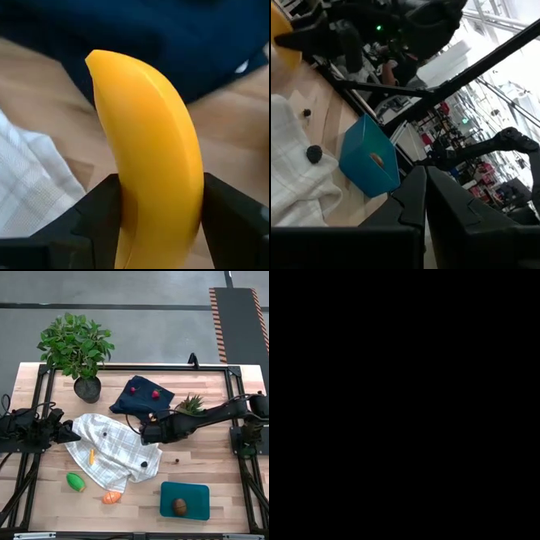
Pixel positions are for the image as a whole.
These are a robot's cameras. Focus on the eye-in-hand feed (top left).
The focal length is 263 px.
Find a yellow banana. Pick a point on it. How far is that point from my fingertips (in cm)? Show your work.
Where the fingertips would meet: at (163, 185), depth ≈ 10.9 cm
Yellow banana: at (148, 140), depth ≈ 8.5 cm
Ahead = object depth - fingertip depth = 8.5 - 10.9 = -2.4 cm
Right of the fingertips ≈ -0.7 cm
Down from the fingertips ≈ -1.9 cm
Straight-line distance = √(ahead² + right² + down²) = √((-2.4)² + (-0.7)² + (-1.9)²) = 3.1 cm
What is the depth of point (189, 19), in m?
0.207
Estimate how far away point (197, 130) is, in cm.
21.1
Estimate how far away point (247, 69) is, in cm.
21.7
